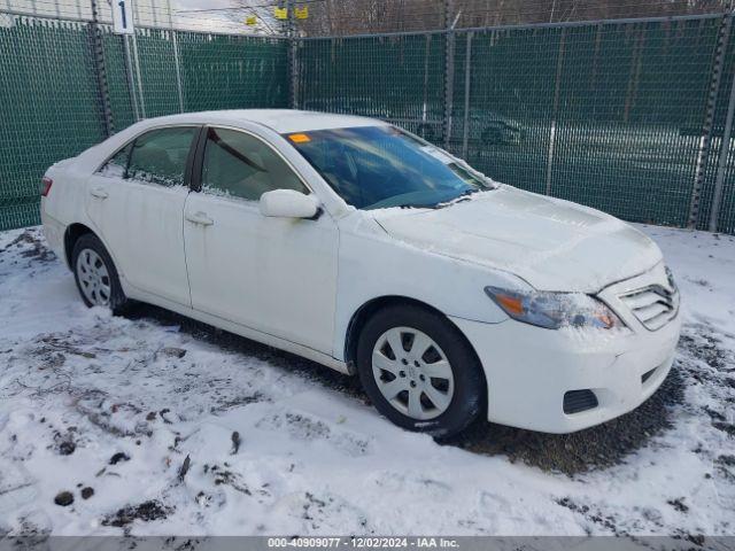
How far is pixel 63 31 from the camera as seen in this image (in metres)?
7.71

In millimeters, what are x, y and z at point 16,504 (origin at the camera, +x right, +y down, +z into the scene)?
(-1567, 1023, 2807)

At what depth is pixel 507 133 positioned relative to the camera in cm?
841

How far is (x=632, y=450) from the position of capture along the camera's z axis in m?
3.25

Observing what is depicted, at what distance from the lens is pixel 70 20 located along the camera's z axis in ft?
25.0

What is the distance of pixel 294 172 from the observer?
12.2 ft

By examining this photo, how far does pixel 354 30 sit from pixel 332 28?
1.64 feet

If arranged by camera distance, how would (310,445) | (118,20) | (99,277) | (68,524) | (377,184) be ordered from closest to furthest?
(68,524), (310,445), (377,184), (99,277), (118,20)

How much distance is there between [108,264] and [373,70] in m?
5.86

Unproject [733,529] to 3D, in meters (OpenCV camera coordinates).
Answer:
(1.56, 1.08, 2.68)

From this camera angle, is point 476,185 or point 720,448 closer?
point 720,448

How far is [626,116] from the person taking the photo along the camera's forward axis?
7.46 m

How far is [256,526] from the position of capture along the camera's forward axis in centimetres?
267

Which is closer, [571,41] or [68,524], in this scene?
[68,524]

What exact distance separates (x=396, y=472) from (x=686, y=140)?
19.6ft

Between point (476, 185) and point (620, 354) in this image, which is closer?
point (620, 354)

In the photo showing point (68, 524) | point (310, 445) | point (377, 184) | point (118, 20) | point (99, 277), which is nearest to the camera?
point (68, 524)

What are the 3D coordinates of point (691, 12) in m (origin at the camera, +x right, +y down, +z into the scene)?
(3.78, -3.07, 7.31)

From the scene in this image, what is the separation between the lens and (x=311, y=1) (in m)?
9.75

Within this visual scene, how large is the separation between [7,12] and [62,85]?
1004 millimetres

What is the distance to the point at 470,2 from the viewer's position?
9.28 metres

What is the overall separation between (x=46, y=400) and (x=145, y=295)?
1.17 metres

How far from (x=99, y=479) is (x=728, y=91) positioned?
7.12 meters
